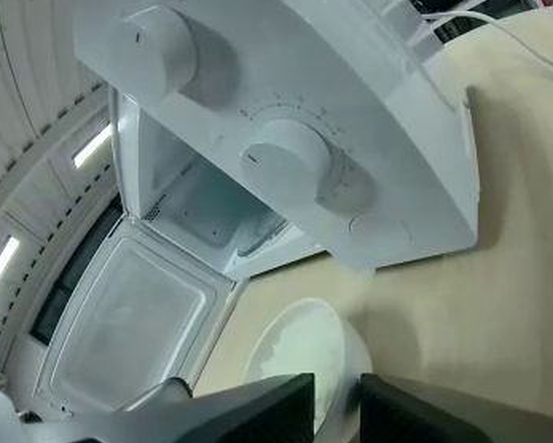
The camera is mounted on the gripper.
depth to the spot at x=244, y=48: 3.2 inches.
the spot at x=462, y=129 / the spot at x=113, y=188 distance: 194.7 inches.
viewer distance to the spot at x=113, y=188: 159.7 inches.
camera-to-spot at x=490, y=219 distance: 4.5 inches.
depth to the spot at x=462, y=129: 5.3 inches.
